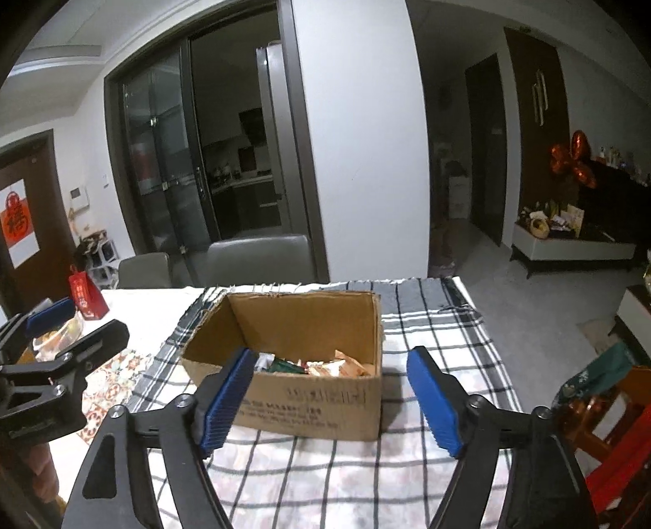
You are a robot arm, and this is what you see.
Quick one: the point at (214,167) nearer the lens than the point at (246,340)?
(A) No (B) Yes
A
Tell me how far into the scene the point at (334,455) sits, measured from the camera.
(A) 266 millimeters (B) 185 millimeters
A
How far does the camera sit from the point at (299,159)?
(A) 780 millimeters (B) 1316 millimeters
B
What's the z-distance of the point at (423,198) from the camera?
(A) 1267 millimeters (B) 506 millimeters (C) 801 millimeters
A
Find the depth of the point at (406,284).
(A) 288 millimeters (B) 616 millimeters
B
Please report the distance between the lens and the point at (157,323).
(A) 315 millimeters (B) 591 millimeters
B
